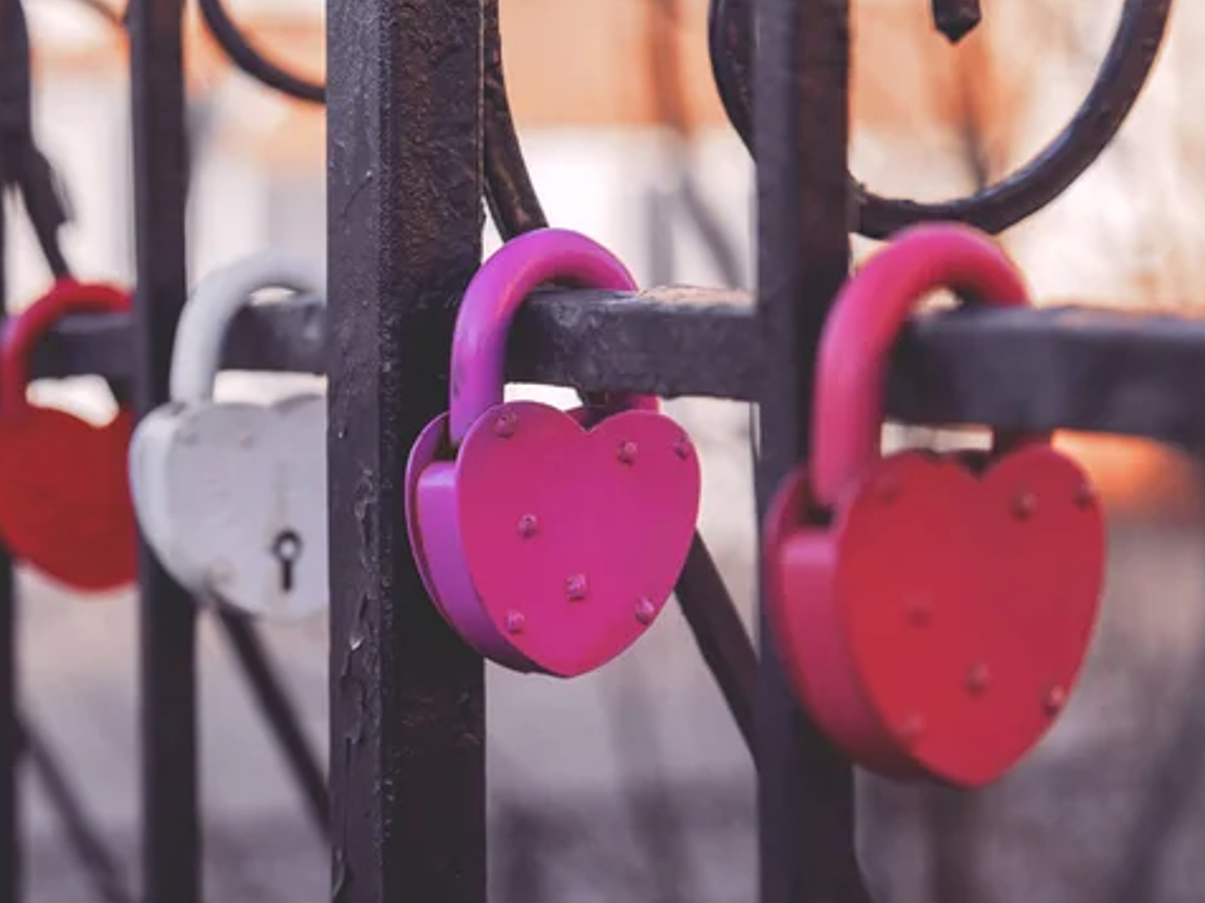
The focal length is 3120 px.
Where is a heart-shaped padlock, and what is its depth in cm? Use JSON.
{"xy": [927, 550], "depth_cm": 49.8}
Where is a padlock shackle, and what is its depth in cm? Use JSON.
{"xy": [879, 332], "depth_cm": 50.7}
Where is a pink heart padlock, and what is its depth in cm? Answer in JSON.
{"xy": [548, 489], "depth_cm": 59.7}
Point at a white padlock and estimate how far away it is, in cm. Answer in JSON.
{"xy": [236, 464], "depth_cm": 75.9}
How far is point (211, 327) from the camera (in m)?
0.77
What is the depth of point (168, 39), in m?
0.80
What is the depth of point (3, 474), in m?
0.86
